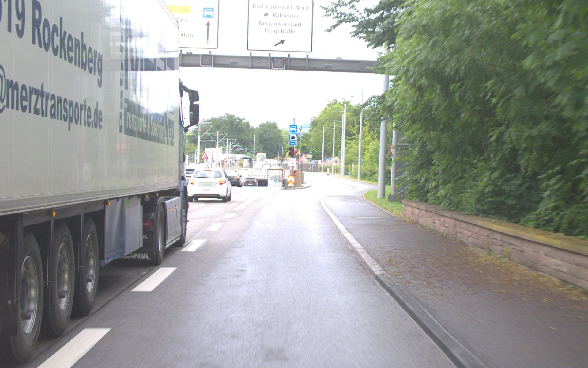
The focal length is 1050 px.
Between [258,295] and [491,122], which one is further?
[491,122]

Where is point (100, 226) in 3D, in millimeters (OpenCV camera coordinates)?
(-1929, 459, 10561)

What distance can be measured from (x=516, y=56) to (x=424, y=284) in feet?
19.5

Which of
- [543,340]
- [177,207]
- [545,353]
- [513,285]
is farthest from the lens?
[177,207]

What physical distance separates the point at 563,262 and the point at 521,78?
6.51 metres

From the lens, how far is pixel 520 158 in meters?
19.5

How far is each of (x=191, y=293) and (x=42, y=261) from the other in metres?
4.60

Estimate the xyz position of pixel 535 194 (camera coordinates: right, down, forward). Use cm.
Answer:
(450, 26, 1939)

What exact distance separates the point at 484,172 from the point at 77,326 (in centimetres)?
1138

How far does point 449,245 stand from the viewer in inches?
763

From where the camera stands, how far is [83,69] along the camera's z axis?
9203 mm

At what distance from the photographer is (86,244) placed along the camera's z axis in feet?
33.1

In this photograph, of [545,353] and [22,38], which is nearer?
[22,38]

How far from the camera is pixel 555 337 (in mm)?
9047

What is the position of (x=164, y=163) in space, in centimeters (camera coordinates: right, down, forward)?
(-185, -25, 1525)

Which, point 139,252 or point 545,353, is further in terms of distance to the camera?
point 139,252

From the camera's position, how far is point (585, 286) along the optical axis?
12.0m

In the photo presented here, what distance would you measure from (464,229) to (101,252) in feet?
34.8

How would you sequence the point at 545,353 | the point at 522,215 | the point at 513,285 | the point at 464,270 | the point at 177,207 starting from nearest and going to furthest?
the point at 545,353
the point at 513,285
the point at 464,270
the point at 177,207
the point at 522,215

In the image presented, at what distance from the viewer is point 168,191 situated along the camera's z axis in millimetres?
15611

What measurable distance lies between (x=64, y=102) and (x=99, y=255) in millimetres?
2523

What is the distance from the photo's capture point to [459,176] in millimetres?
23052

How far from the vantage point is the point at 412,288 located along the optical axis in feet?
41.8
